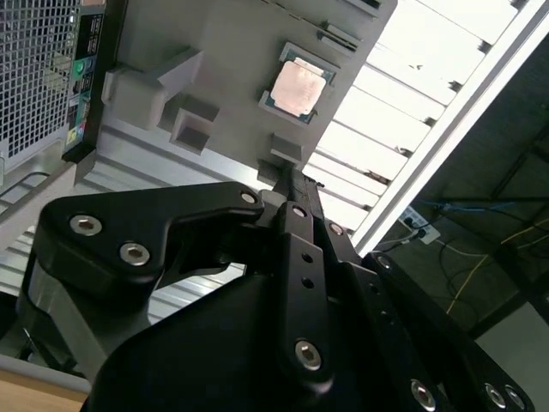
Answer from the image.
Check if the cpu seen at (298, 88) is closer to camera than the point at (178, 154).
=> yes
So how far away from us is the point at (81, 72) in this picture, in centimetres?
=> Estimated at 29.9 centimetres.
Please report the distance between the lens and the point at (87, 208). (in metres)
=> Estimated at 0.076 metres.
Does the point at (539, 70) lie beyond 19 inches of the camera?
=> yes
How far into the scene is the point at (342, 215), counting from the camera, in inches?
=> Close to 16.5 inches.
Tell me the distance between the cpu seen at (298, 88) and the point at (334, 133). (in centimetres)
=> ~6.9 centimetres
